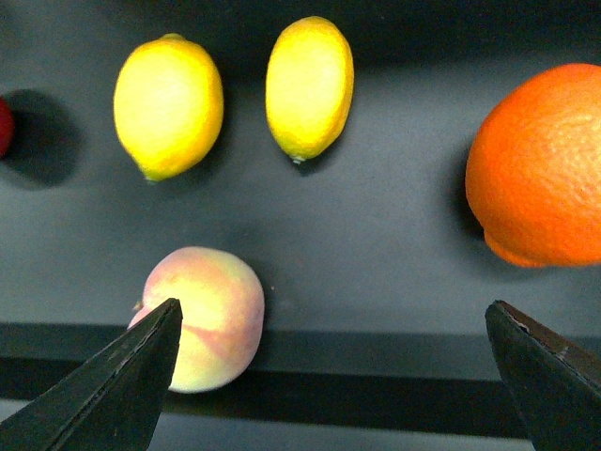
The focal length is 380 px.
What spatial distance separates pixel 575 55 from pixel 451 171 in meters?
0.100

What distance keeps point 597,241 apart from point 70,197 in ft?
1.097

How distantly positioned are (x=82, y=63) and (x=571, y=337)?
1.311 feet

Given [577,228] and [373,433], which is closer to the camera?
[577,228]

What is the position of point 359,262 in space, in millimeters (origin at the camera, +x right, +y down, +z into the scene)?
(39, 21, 247)

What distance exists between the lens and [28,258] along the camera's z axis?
11.72 inches

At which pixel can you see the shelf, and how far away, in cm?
(376,244), 24.6 cm

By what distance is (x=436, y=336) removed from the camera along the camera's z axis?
0.771ft

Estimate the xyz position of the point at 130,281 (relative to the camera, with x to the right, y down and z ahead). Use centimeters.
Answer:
(-12.7, 3.8, 27.8)

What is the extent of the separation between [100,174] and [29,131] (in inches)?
3.02

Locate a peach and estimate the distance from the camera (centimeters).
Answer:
(202, 319), 19.0 centimeters

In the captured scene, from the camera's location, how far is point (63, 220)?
293mm

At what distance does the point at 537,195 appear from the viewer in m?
0.153

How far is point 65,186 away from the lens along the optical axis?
11.59 inches

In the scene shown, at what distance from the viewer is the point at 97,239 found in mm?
286

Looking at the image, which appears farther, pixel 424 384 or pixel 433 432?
pixel 424 384

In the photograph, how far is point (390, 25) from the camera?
0.826 feet

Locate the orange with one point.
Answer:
[539,178]

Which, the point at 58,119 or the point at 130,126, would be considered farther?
the point at 58,119

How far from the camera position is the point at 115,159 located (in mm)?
287
